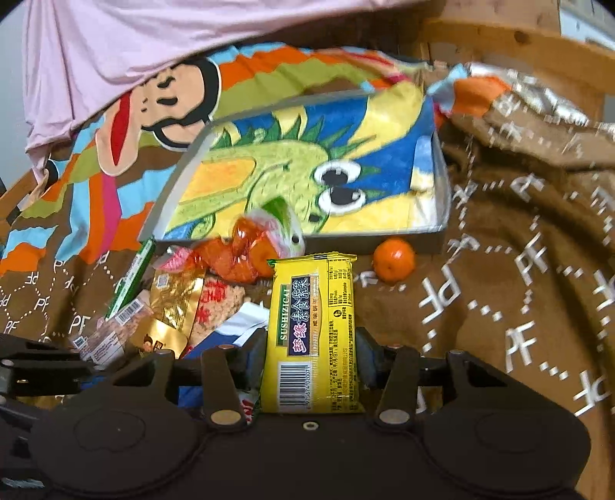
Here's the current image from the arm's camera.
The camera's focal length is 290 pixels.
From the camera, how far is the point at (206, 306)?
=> 23.3 centimeters
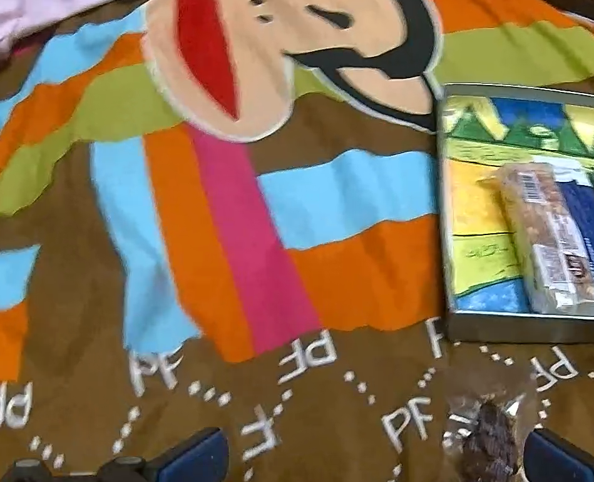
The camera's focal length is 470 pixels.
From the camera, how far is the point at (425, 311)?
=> 27.7 centimeters
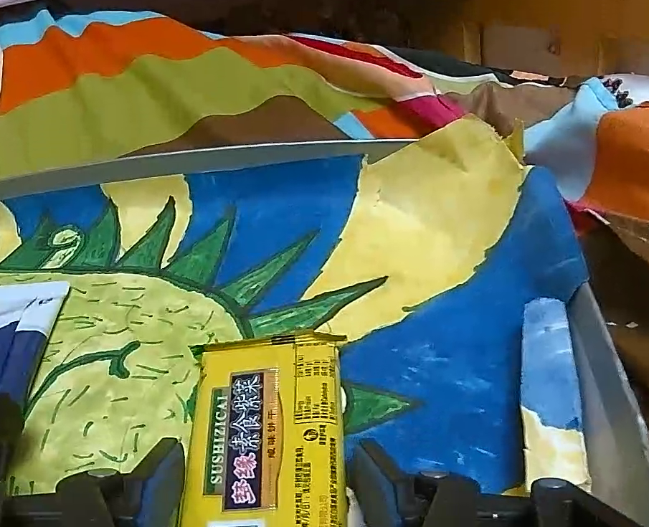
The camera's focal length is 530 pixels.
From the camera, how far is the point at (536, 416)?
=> 15.7 centimeters
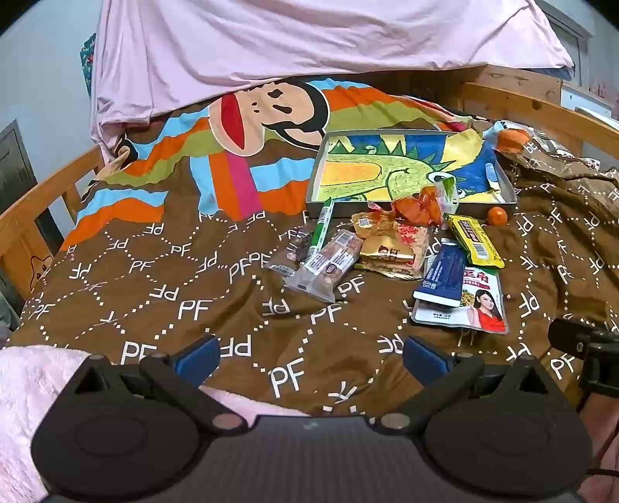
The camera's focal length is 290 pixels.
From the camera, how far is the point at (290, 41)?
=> 60.2 centimeters
